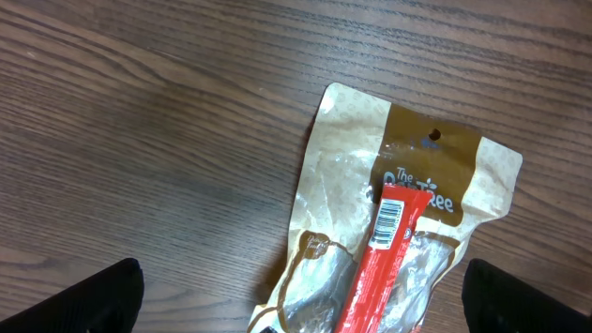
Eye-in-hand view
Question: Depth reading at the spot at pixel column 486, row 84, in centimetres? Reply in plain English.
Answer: Measured from the camera, the spot at pixel column 486, row 84 is 20.1 centimeters away.

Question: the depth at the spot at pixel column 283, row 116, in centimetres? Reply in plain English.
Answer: Relative to the camera, the spot at pixel column 283, row 116 sits at a depth of 19.9 centimeters.

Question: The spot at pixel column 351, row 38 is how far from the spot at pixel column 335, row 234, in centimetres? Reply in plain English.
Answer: The vector from the spot at pixel column 335, row 234 to the spot at pixel column 351, row 38 has a length of 12.8 centimeters.

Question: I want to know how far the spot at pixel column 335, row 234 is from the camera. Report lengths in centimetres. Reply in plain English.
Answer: In this image, the depth of the spot at pixel column 335, row 234 is roughly 21.3 centimeters.

